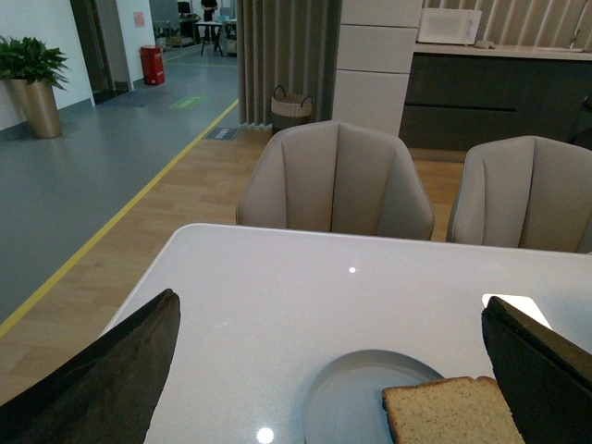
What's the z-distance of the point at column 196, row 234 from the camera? About 82.6cm.
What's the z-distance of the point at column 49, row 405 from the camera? About 6.0cm.
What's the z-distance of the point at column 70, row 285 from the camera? About 171.6cm.
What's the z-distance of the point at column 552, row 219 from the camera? About 91.2cm.
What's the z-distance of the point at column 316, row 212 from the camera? About 94.8cm.
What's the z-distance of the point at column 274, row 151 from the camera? About 89.1cm.
